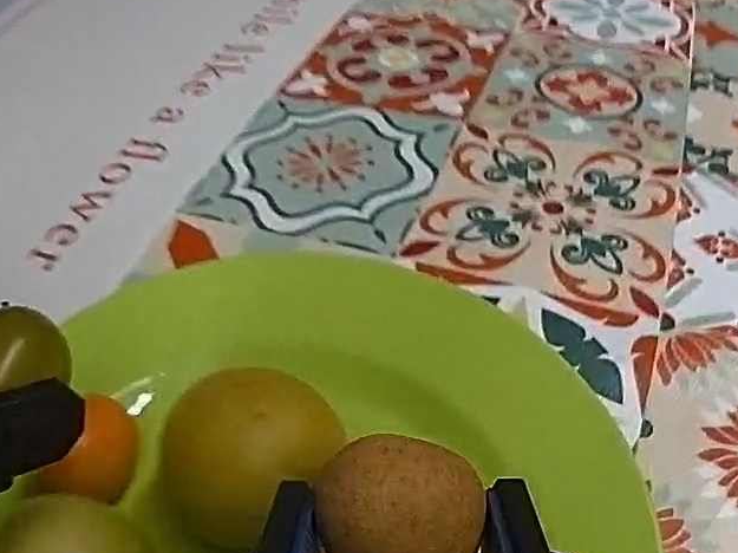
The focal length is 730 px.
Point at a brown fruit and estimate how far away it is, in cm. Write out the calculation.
Position in the image: (402, 516)
Edge pixels: (318, 515), (484, 515)
Size in pixels = 484 − 318 = 166 px
Actual size ≈ 2.5 cm
Depth = focal length × actual size ÷ size in pixels = 730 × 2.5 ÷ 166 = 11.0 cm
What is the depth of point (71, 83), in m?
0.385
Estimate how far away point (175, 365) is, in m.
0.228
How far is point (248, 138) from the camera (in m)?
0.328
